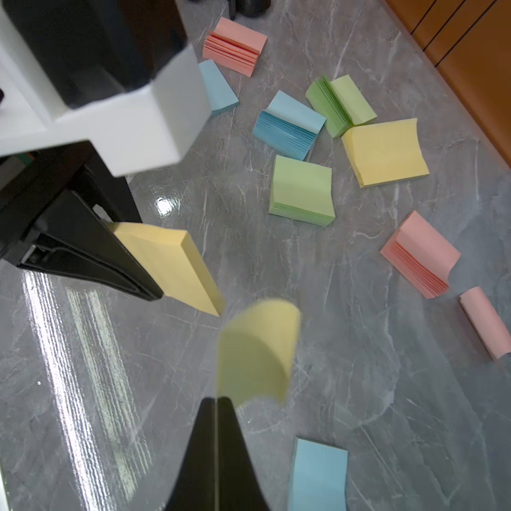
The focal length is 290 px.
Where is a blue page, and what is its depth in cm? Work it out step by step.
Position in the image: (320, 462)
Endpoints: (291, 474), (345, 475)
Apparent size = √((345 − 291)² + (475 − 474)²) = 54 px
Actual size ≈ 5.4 cm
Distance from the camera = focal length × actual size / apparent size = 290 × 5.4 / 54 = 29.0 cm
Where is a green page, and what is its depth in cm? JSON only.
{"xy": [345, 89], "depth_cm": 41.7}
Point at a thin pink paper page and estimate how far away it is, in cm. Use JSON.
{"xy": [479, 309], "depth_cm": 34.5}
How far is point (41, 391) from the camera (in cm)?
27.9
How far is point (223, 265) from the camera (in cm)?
33.4
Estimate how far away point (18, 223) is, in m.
0.108
